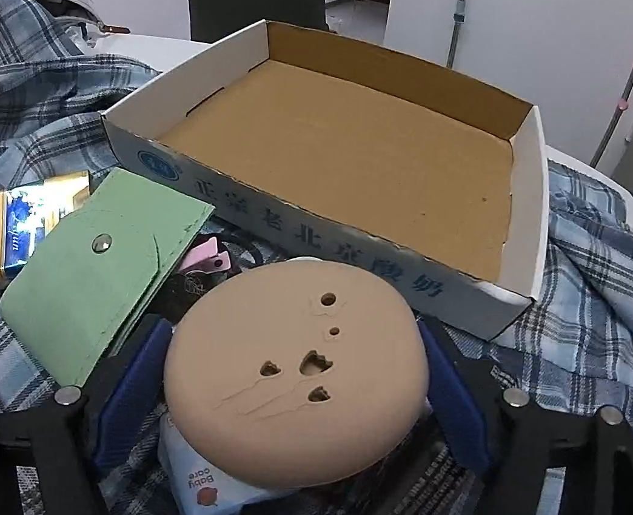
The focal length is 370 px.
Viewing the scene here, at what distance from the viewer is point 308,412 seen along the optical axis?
0.08 metres

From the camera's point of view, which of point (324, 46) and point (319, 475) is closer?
point (319, 475)

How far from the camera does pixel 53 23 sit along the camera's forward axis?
203 mm

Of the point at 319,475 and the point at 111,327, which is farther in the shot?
the point at 111,327

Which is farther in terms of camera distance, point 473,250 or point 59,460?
point 473,250

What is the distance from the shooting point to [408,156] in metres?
0.23

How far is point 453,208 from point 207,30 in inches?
38.72

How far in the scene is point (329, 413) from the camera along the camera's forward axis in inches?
3.20

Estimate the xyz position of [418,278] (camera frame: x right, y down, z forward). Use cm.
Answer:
(4.2, 0.9, 14.9)

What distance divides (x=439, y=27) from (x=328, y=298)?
124.6 centimetres

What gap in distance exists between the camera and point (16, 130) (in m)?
0.20

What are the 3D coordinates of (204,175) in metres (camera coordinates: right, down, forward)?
(-0.052, -0.038, 0.164)

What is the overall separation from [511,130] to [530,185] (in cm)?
8.4

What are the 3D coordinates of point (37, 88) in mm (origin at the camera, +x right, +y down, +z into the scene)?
(-205, -121, 196)

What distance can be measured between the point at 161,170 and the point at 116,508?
6.40 inches

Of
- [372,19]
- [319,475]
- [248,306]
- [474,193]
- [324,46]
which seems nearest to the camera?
[319,475]

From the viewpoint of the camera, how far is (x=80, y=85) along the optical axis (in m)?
0.21

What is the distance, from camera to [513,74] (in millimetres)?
988

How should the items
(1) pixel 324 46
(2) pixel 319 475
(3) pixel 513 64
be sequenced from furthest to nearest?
(3) pixel 513 64 > (1) pixel 324 46 > (2) pixel 319 475

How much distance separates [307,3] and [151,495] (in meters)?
1.06

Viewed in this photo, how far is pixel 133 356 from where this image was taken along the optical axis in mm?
85

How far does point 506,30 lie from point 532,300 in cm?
117.3

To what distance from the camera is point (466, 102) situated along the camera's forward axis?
25.4 centimetres
